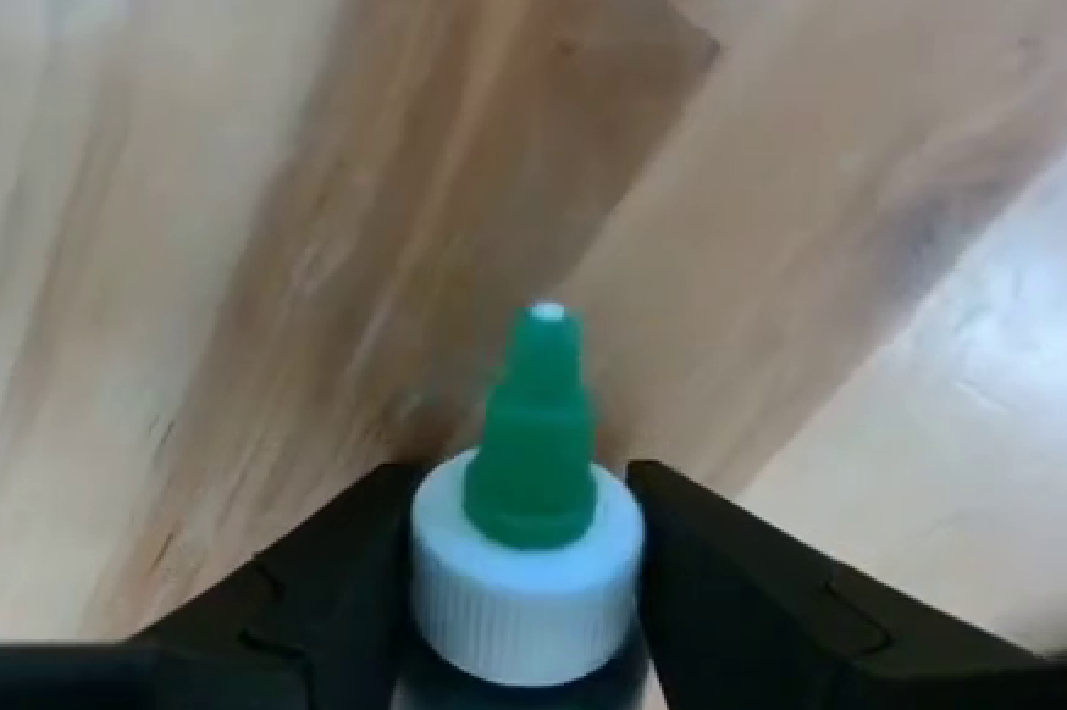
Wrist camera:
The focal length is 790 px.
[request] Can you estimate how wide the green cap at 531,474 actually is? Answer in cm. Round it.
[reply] That'd be about 1 cm.
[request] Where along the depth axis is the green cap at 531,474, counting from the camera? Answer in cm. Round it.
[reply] The green cap at 531,474 sits about 8 cm away.
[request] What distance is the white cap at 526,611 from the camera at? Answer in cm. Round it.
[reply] 8 cm.
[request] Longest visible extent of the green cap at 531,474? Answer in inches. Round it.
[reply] I'd guess 1 in.
